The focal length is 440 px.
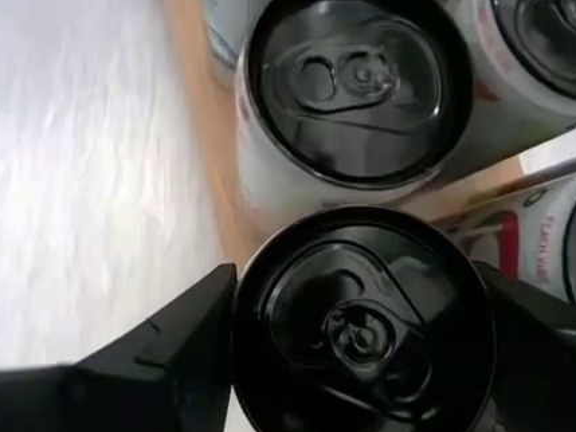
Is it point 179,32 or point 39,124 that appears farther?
point 39,124

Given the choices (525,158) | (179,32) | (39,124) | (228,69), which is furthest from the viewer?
(525,158)

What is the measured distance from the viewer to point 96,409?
4.6 cm

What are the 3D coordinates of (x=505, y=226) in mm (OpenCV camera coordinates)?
(64, 3, 124)

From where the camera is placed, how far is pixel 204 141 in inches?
9.85

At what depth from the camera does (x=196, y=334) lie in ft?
0.24

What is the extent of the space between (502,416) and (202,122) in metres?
0.21

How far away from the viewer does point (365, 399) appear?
8.3 centimetres

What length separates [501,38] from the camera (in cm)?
11.0

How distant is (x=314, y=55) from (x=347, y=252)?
0.154 feet

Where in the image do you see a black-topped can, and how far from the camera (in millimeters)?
(353,333), 85 millimeters

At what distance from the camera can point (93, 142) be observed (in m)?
0.29

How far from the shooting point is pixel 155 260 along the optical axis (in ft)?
0.91

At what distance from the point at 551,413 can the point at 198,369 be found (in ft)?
0.20

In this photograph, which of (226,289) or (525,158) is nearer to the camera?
(226,289)

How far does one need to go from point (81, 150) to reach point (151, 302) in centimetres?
10.6

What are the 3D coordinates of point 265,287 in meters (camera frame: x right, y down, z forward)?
(-0.005, 0.015, 0.090)

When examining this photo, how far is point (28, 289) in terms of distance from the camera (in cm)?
26.6
